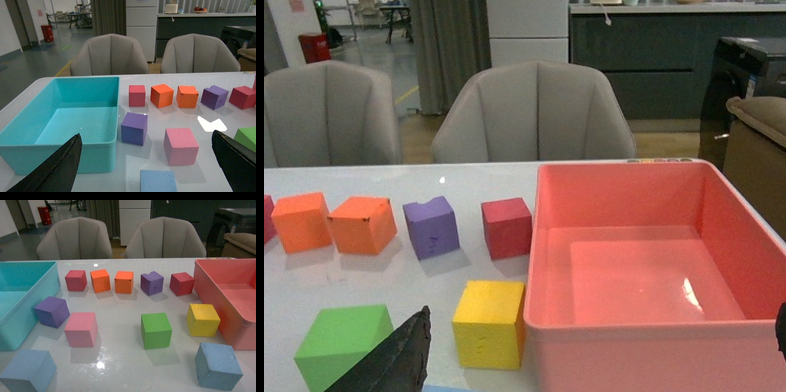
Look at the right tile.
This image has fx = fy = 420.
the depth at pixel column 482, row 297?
40.9 centimeters
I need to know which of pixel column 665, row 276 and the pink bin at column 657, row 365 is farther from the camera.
Pixel column 665, row 276
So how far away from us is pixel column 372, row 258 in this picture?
59.6 centimeters
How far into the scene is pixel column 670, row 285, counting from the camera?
50.3 centimeters
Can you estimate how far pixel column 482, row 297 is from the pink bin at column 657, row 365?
17.5 centimeters
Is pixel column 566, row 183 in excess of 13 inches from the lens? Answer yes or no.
Yes
